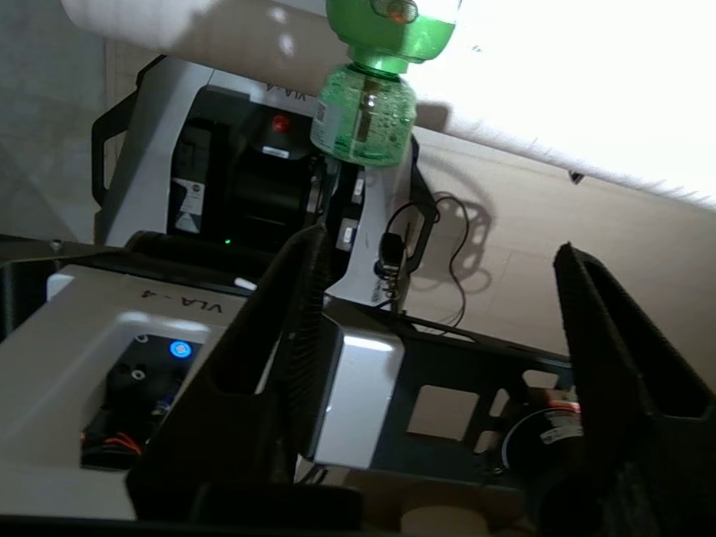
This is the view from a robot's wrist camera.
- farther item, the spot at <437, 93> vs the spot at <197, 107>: The spot at <197, 107>
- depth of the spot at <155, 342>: 41.9 centimetres
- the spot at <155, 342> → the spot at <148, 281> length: 5.2 centimetres
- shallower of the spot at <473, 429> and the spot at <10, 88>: The spot at <473, 429>
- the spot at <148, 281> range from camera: 40.6 centimetres
